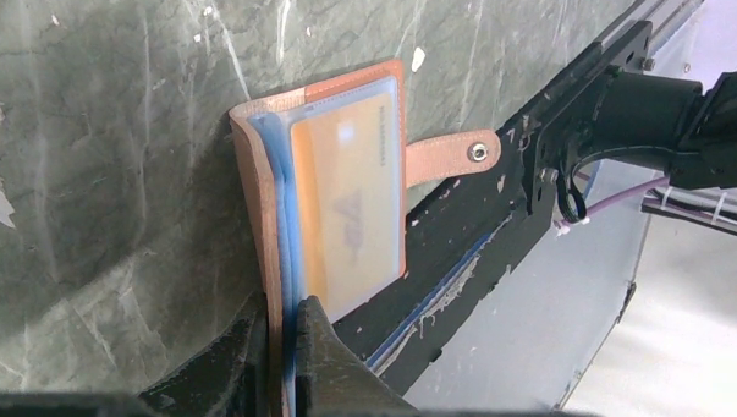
What depth does the camera see point 223,149 at? Use inches. Roughly is fine.
Answer:
7 inches.
Please report the distance between the lens and point 153,368. Use inches. Roughly is fine.
Answer:
7 inches.
Does point 576,25 lie beyond 6 inches of the camera?
Answer:
Yes.
What's the range from the camera to point 551,295? Use inches. Roughly is fine.
Answer:
21 inches.
Give the depth of point 571,366 relative to the camera. Use inches. Roughly is fine.
Answer:
29 inches.
In this photo, does point 64,296 lie less than 4 inches from the point the shot was taken from?
Answer:
No.
